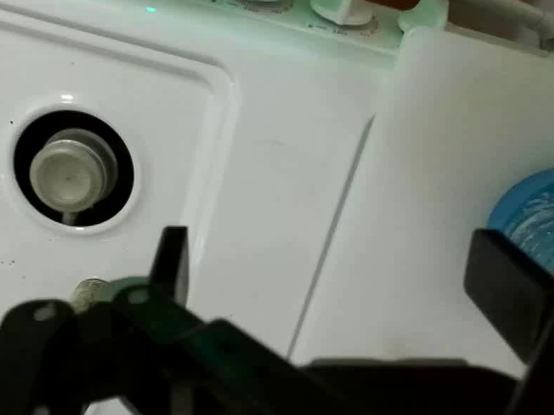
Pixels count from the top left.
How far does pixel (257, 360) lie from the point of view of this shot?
0.088m

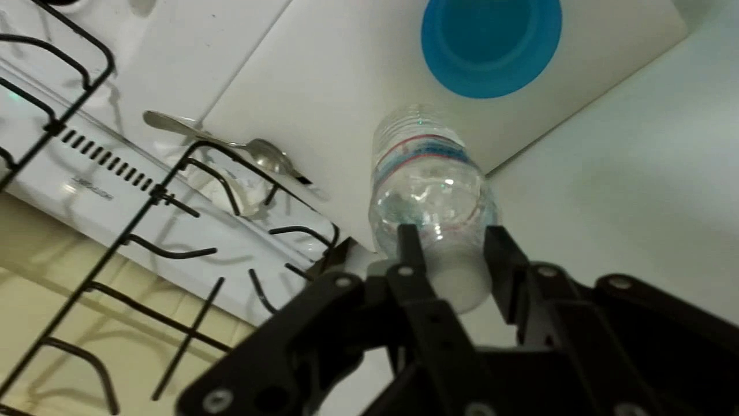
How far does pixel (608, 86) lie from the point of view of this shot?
0.441m

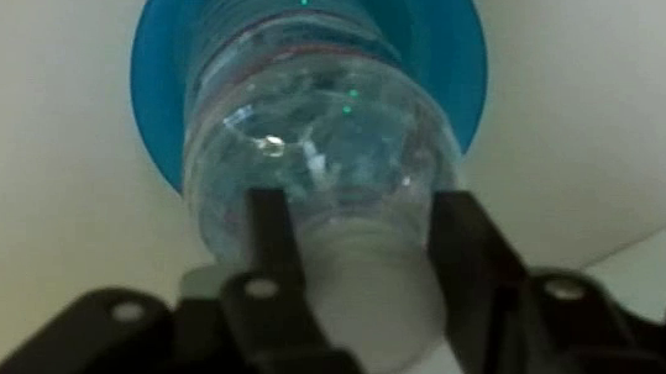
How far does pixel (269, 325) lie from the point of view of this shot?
0.118m

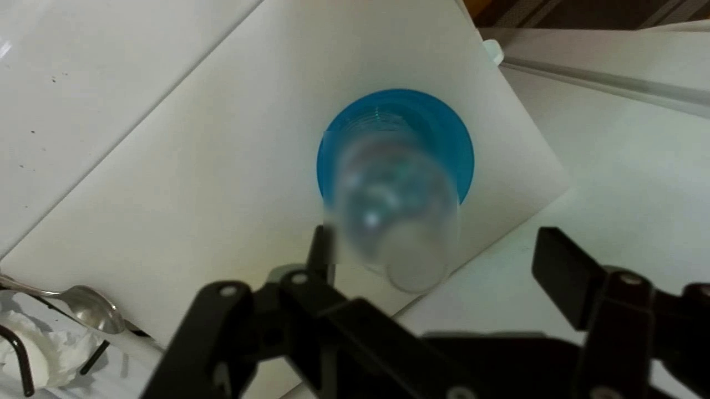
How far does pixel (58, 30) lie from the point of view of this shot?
0.301m

